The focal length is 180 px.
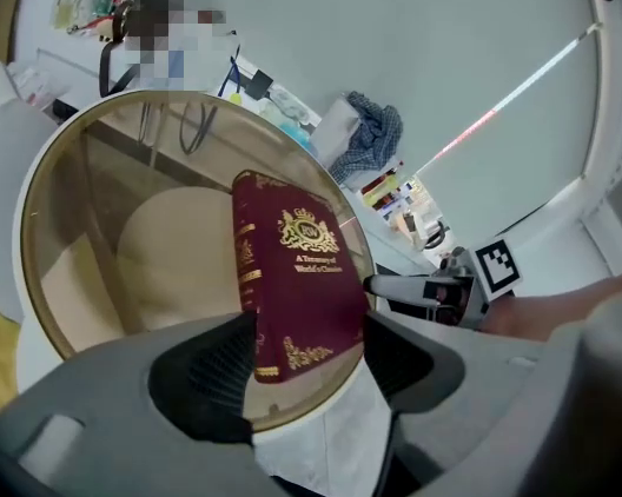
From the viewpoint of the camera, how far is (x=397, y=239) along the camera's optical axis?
1.03 metres

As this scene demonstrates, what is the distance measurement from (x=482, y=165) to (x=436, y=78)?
27.89 inches

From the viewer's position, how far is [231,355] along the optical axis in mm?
72

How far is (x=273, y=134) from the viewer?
46.6 centimetres

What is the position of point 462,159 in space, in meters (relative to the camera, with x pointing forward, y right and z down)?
(0.763, 0.891, -0.503)

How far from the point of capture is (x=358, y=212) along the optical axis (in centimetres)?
84.7

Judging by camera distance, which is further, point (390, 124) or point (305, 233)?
point (390, 124)

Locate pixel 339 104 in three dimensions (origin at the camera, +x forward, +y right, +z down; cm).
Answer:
(50.4, 9.8, -50.8)

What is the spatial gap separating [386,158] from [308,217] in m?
0.52

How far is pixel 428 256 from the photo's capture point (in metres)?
1.24

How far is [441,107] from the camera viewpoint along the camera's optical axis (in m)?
0.53

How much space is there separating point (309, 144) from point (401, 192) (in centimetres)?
50.4

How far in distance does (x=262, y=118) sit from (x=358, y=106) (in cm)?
36.2

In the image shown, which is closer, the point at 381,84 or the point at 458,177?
the point at 381,84

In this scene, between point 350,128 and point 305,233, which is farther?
point 350,128

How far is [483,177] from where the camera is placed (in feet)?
2.81

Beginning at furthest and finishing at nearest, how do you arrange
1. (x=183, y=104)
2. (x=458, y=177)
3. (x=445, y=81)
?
(x=458, y=177), (x=445, y=81), (x=183, y=104)

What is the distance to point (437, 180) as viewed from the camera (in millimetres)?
894

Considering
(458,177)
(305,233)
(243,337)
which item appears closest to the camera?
(243,337)

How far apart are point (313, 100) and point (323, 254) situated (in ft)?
2.23

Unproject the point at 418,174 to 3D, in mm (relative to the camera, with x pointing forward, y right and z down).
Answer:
(865, 620, -413)

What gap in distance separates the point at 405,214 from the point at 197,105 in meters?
1.18

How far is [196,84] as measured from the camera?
1.136 feet
